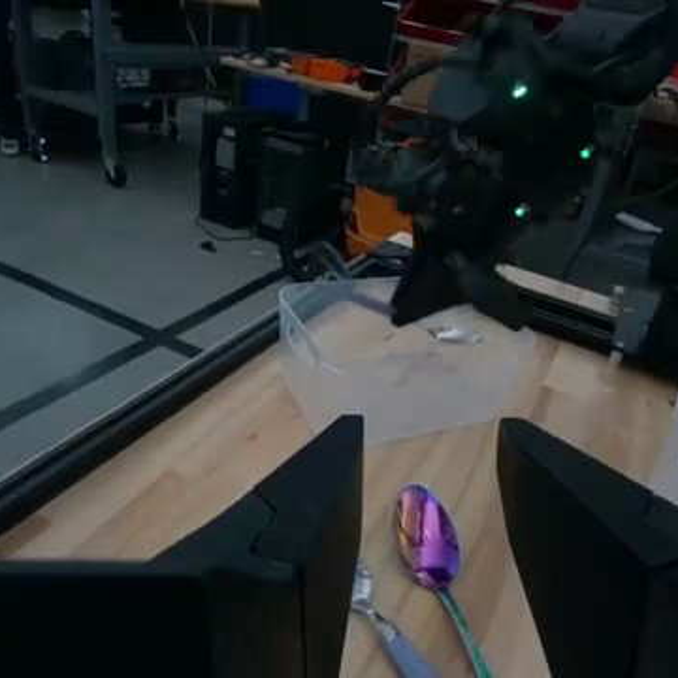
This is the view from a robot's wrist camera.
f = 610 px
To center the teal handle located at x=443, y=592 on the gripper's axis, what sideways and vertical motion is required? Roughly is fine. You'd move 2 cm to the right and 21 cm down.
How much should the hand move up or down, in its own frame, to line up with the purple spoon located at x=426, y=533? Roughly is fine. Go 18 cm down.
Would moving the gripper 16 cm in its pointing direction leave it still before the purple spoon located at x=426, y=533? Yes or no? yes
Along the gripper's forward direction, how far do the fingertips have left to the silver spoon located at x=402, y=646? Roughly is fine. About 15 cm, forward only.
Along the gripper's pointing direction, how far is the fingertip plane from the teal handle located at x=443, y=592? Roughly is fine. It's 19 cm.
